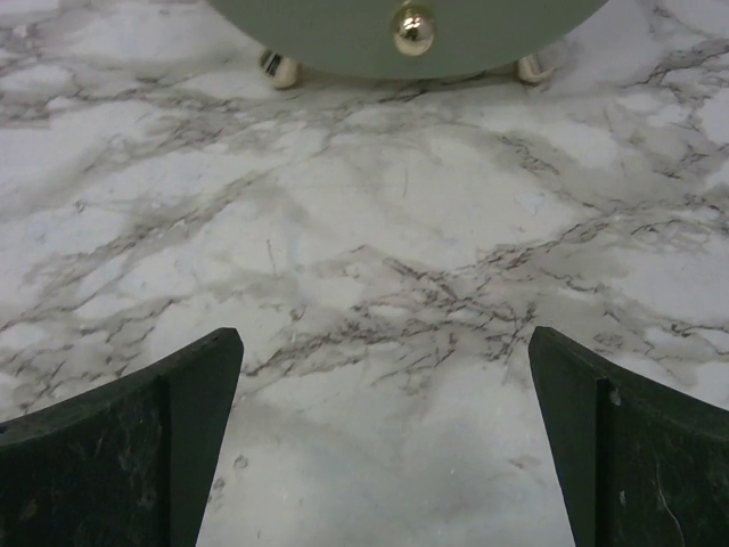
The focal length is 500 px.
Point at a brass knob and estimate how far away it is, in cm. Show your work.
Pixel: (412, 25)
Endpoints: (392, 31), (435, 31)
Size in pixels = 435 - 392 = 43 px
True size: about 2.1 cm
Depth = focal length * true size / size in pixels = 500 * 2.1 / 43 = 24.4 cm
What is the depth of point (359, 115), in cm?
29.4
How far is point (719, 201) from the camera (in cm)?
27.5
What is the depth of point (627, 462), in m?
0.09
